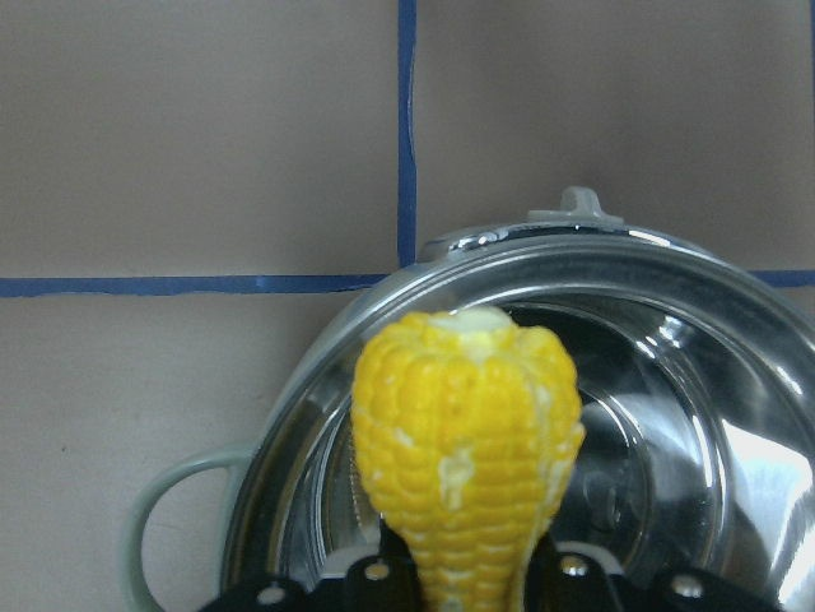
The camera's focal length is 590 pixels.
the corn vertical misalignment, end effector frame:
36 millimeters up.
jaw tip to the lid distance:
150 millimeters.
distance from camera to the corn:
122 millimeters.
